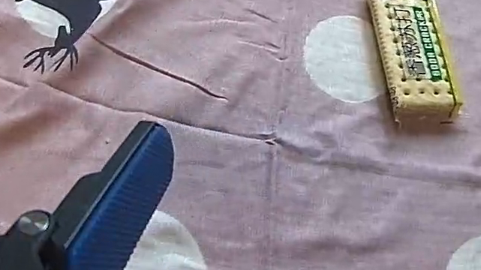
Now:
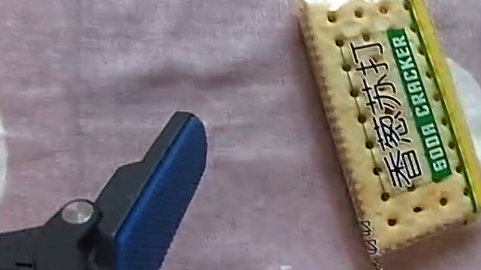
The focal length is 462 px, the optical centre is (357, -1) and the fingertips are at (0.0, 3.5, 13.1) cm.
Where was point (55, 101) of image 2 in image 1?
[248, 252]
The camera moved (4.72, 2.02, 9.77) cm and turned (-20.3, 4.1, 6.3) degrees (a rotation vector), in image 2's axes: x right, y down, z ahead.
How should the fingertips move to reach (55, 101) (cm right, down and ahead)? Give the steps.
Same point in image 1: (248, 252)
Lens distortion: too large to triangulate
Depth ≈ 13.7 cm
Right of the camera ≈ -10.9 cm
Down from the camera ≈ 3.7 cm
Offset = (right, down, depth) − fingertips = (-10.9, 3.7, 13.7) − (0.0, 3.5, 13.1) = (-10.9, 0.2, 0.6) cm
If I closed now, would that point be between the fingertips? no
